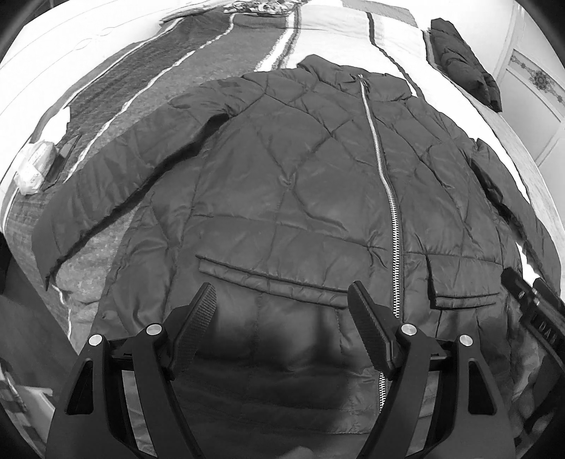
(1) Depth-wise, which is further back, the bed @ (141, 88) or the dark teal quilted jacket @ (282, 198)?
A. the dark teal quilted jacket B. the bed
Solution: B.
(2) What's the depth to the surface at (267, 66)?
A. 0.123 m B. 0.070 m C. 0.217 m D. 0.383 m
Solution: D.
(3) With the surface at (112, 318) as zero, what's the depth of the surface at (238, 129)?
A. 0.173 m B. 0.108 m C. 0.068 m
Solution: B.
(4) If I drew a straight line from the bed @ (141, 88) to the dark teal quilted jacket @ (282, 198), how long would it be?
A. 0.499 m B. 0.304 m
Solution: A.
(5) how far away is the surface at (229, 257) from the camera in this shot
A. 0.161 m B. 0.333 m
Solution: A.
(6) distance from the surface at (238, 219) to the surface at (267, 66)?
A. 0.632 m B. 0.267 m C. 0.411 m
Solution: C.
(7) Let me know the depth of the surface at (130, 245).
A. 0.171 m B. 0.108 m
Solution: A.
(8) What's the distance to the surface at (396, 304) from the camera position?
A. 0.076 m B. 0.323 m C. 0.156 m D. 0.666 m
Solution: C.
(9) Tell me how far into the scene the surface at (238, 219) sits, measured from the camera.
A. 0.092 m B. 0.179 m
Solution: B.
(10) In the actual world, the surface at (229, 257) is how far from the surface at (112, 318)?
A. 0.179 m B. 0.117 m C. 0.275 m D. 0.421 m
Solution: B.
